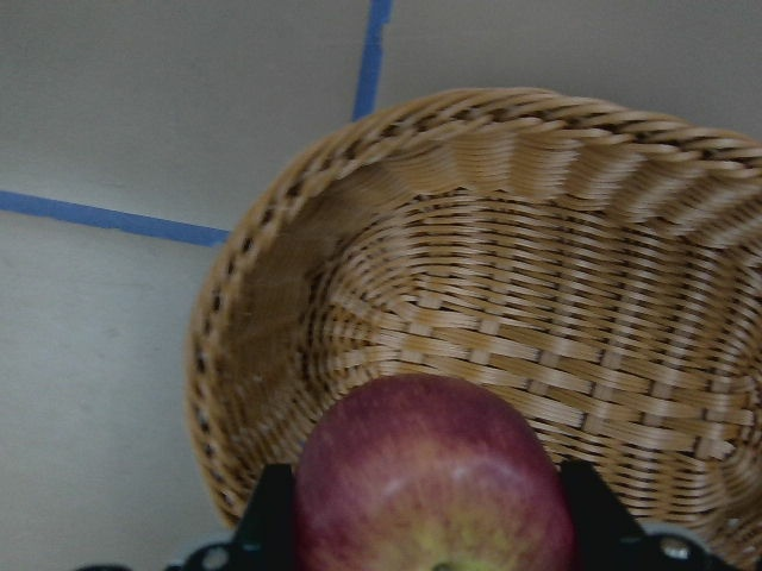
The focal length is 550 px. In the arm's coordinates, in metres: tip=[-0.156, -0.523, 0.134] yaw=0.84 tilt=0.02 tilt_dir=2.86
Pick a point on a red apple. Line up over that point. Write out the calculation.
Red apple: at (424, 475)
Spot straight below the gripper: (409, 376)
Error right in the picture ≈ -0.002 m
Error up in the picture ≈ 0.021 m, ignoring height (the point only appears below the landing spot because of the viewpoint)
Picture right, in the arm's axes = (cos(yaw), sin(yaw)) = (cos(0.84), sin(0.84)) = (0.667, 0.745)
Picture up, in the arm's axes = (-sin(yaw), cos(yaw)) = (-0.745, 0.667)
Move = error right · picture right + error up · picture up = -0.002 · (0.667, 0.745) + 0.021 · (-0.745, 0.667) = (-0.017, 0.013) m
New position = tip + move = (-0.156, -0.523) + (-0.017, 0.013) = (-0.173, -0.510) m
Length of the move = √((-0.017)² + 0.013²) = 0.021 m
Lined up to begin with (within 0.02 m)? 0.021 ≥ 0.02, so no
